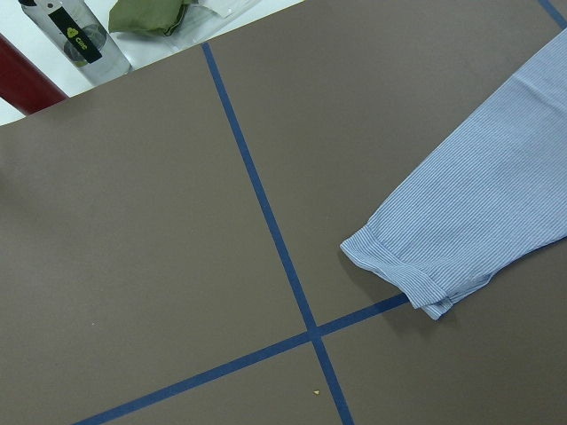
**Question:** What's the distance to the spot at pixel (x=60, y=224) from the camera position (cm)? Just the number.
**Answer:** 48.6

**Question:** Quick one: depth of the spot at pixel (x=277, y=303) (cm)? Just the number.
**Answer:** 41.8

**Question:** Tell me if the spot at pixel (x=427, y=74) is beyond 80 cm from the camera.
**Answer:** no

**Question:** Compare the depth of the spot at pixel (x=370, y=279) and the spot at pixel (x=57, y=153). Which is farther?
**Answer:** spot at pixel (x=57, y=153)

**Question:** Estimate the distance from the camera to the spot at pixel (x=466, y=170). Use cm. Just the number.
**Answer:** 43.2

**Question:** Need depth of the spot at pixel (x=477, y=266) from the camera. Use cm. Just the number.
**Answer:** 39.4

